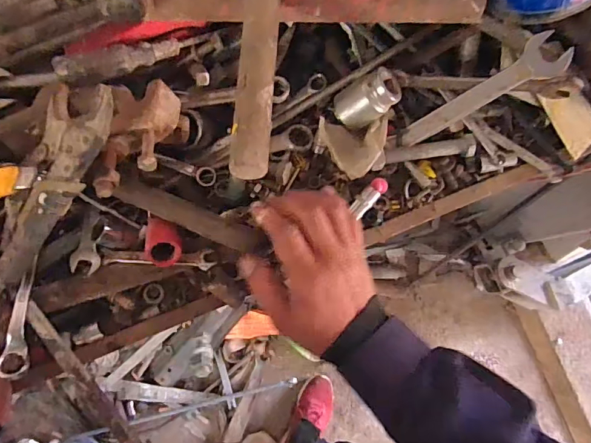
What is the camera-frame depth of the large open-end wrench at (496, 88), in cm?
44.7
